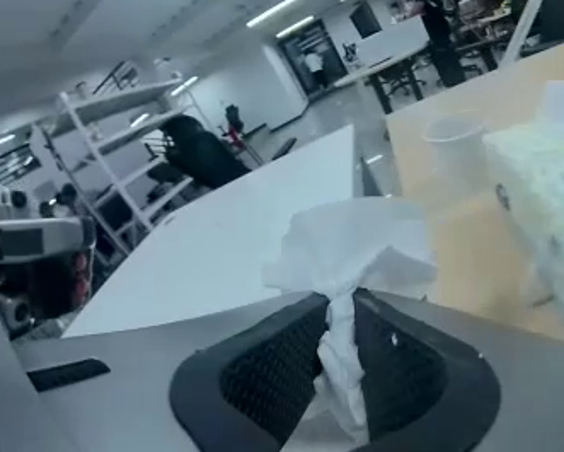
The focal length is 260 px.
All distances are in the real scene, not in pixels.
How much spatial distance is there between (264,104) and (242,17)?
200.7 cm

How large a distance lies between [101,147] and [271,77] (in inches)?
158.91

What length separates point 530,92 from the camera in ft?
0.86

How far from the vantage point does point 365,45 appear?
182.8 cm

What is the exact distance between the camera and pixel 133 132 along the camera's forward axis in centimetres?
258.2

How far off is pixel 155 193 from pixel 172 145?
1.91m

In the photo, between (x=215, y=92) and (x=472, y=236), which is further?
(x=215, y=92)

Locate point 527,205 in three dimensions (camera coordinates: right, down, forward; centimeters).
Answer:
(14.6, -0.5, 11.3)

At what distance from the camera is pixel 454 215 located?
22.1cm

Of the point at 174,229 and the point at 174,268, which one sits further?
the point at 174,229

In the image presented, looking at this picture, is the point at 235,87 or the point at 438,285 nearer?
the point at 438,285

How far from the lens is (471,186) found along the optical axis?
21.9 centimetres

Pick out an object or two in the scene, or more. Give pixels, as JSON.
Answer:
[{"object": "crumpled white paper tissue", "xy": [346, 244]}]

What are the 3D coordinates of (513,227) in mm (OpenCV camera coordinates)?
(182, 11, 157)

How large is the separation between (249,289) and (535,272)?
29.6cm

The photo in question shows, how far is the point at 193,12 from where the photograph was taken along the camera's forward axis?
3.33m

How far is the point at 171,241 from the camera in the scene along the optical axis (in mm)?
708

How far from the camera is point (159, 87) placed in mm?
3128
